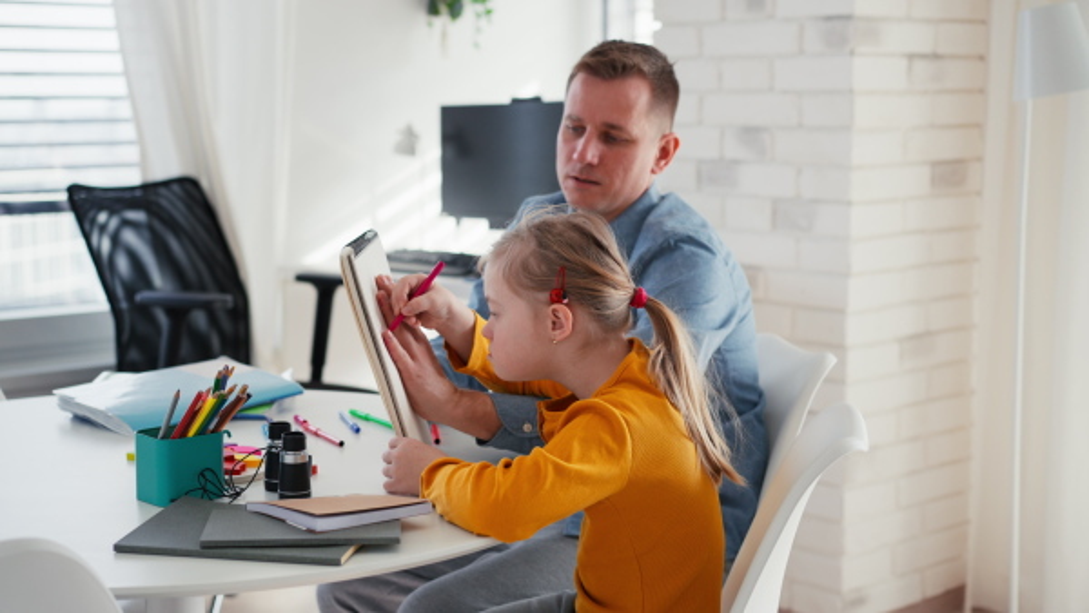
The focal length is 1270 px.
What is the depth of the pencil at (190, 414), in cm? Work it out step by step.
Edge pixels: (207, 389), (176, 439)
True span parallel to the image plane ≈ 7.3 cm
Span in pixels = √((207 - 176)² + (439 - 389)²) = 59 px
Distance = focal length × true span / span in pixels = 1270 × 7.3 / 59 = 157.1 cm
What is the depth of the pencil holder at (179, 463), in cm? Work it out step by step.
Edge pixels: (135, 467), (223, 467)
True span parallel to the image plane ≈ 10.8 cm
Span in pixels = 223 - 135 = 88 px
Distance = focal length × true span / span in pixels = 1270 × 10.8 / 88 = 155.9 cm
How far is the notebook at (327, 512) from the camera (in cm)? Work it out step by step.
Edge pixels: (250, 511), (427, 500)
True span parallel to the image plane ≈ 20.5 cm
Span in pixels = √((427 - 250)² + (511 - 500)²) = 177 px
Distance = focal length × true span / span in pixels = 1270 × 20.5 / 177 = 147.1 cm
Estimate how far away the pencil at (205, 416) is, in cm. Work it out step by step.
Edge pixels: (216, 393), (193, 435)
True span parallel to the image plane ≈ 6.0 cm
Span in pixels = √((216 - 193)² + (435 - 393)²) = 48 px
Distance = focal length × true span / span in pixels = 1270 × 6.0 / 48 = 158.8 cm
